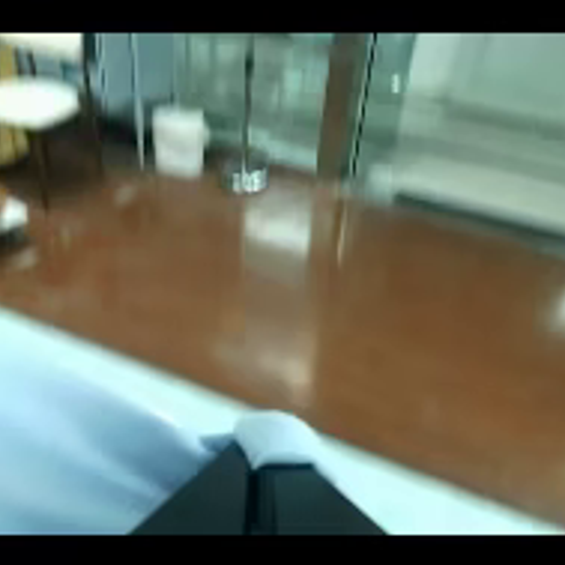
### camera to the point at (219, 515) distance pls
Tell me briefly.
0.136 m from the camera.

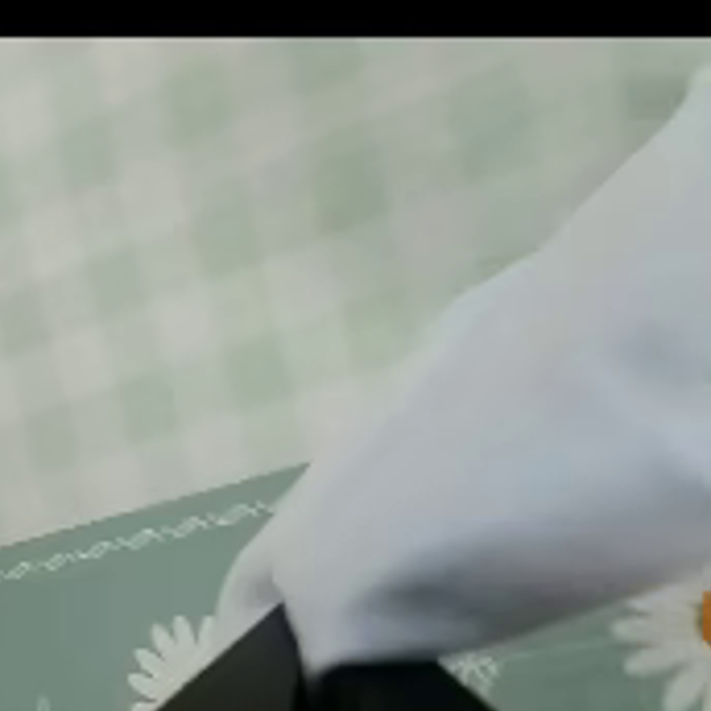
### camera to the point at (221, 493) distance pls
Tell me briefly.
0.590 m from the camera.

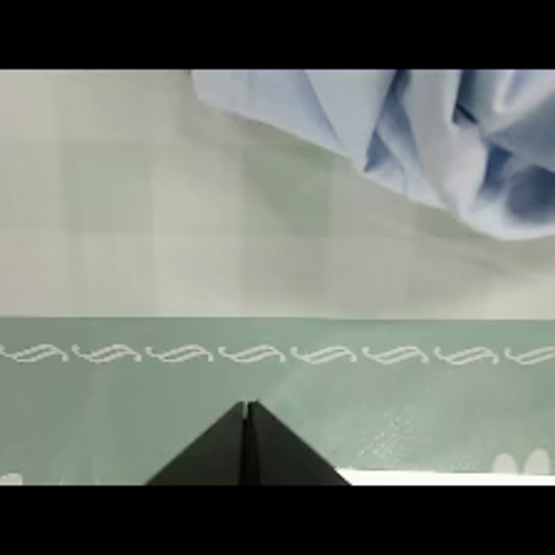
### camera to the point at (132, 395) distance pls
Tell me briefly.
0.307 m from the camera.

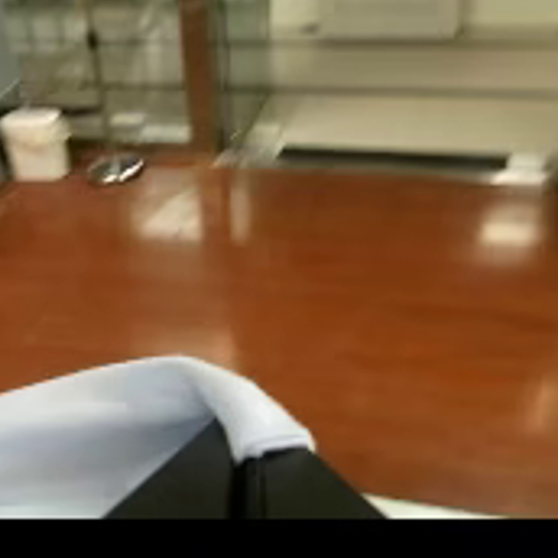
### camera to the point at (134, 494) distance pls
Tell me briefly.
0.138 m from the camera.

